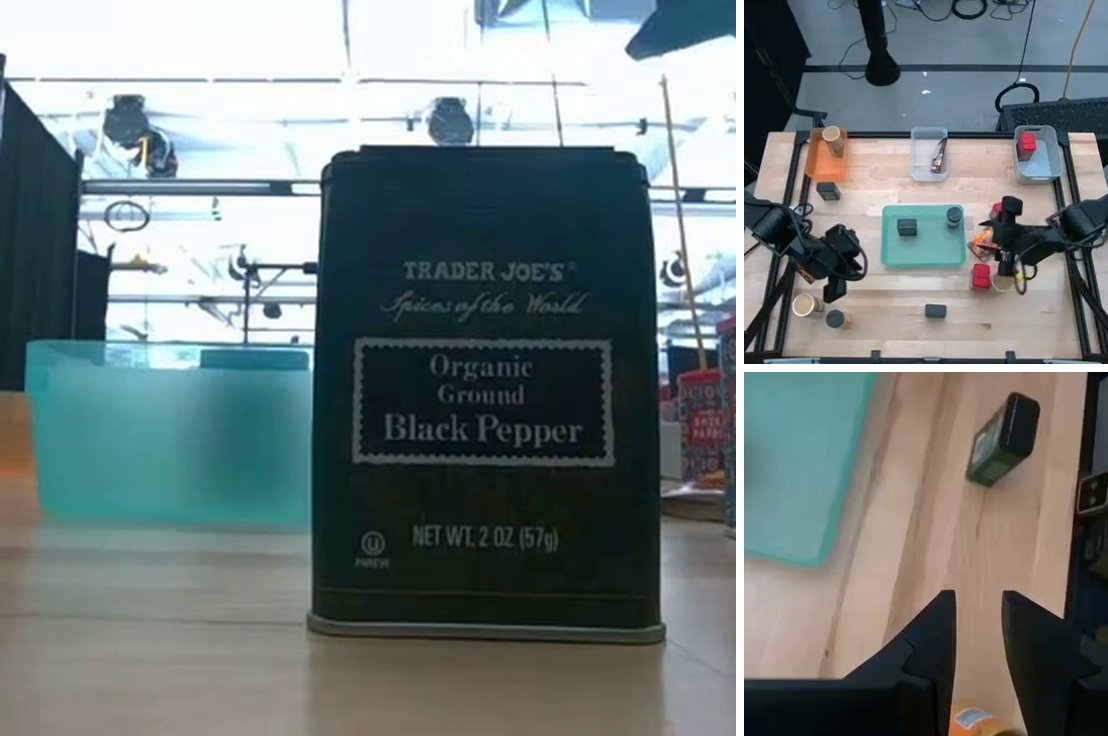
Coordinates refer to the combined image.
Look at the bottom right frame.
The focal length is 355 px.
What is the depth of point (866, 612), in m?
0.32
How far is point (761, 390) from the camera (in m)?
0.32
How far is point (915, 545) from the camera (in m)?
0.34
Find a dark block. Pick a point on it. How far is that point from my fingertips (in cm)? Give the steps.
Where the fingertips would meet: pixel (975, 609), depth ≈ 11.0 cm
Dark block: pixel (1003, 423), depth ≈ 30.7 cm
Ahead = object depth − fingertip depth = 30.7 − 11.0 = 19.7 cm
Right of the fingertips ≈ 4.3 cm
Down from the fingertips ≈ -12.7 cm
Straight-line distance = √(ahead² + right² + down²) = √(19.7² + 4.3² + (-12.7)²) = 23.8 cm
